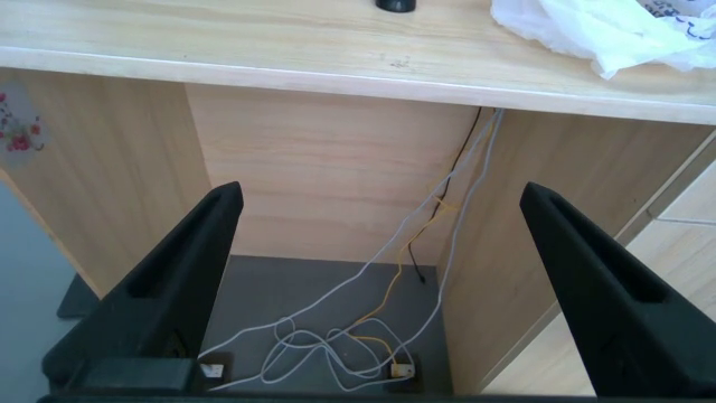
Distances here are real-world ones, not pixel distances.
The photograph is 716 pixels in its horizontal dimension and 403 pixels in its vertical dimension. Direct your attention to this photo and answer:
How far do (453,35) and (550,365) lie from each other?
698mm

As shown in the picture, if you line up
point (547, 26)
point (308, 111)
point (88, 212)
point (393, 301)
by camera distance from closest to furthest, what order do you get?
point (547, 26)
point (88, 212)
point (308, 111)
point (393, 301)

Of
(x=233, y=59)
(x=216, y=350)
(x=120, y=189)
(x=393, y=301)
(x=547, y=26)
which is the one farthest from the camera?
(x=393, y=301)

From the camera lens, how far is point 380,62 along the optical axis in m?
0.334

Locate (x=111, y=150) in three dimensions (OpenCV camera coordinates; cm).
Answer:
(-40.7, -10.3, 60.7)

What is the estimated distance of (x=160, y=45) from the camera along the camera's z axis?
320mm

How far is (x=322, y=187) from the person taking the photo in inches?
41.52

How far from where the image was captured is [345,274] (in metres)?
1.256

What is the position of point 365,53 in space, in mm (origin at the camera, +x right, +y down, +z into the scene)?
(7, -149, 344)

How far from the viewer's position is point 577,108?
0.326 meters

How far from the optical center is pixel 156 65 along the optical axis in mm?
300

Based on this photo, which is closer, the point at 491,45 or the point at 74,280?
the point at 491,45

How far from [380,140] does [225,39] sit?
0.624 meters

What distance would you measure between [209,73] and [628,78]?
1.266 ft

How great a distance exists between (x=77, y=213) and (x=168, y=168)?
0.269m

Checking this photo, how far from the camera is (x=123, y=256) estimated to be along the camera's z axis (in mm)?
674

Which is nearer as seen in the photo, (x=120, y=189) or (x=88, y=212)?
(x=88, y=212)

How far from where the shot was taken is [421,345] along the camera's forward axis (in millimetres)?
1135

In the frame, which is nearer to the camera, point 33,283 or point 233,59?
point 233,59

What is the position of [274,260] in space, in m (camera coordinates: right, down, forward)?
(-0.285, 0.165, 1.269)

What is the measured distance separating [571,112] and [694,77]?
0.504ft

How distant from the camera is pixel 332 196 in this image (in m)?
1.080

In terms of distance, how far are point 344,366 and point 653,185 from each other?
0.887 metres
